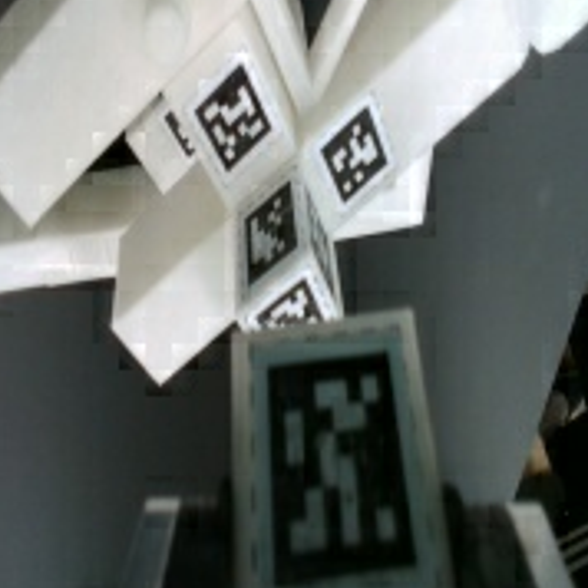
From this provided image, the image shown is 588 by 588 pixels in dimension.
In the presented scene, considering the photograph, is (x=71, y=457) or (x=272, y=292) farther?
(x=71, y=457)

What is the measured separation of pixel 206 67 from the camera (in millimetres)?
170

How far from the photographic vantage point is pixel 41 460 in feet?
1.346

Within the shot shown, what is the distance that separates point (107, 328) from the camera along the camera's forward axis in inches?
14.10

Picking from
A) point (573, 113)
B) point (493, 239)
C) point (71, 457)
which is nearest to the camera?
point (573, 113)

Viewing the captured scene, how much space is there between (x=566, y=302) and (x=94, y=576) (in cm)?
43.2

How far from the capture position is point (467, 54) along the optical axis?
0.585 ft

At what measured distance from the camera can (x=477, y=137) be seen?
0.326 metres

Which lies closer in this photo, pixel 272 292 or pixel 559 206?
pixel 272 292

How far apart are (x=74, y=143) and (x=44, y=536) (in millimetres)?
345

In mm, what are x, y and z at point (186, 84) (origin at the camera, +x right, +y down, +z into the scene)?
(-35, -39, 171)

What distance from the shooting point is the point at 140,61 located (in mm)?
164

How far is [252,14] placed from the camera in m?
0.171

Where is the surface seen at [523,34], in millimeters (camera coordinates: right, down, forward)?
(80, -51, 179)

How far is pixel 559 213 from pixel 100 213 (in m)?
0.303

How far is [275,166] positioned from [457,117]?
0.068 meters

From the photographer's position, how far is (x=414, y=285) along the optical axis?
0.379 meters

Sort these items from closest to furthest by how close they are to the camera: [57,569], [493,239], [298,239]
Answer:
1. [298,239]
2. [493,239]
3. [57,569]

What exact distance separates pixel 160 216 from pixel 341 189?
3.08 inches

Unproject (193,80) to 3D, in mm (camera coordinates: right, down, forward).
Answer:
(-33, -39, 171)

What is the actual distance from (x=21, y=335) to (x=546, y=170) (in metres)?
0.355

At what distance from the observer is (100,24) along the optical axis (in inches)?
6.21

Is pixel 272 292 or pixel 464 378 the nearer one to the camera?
pixel 272 292
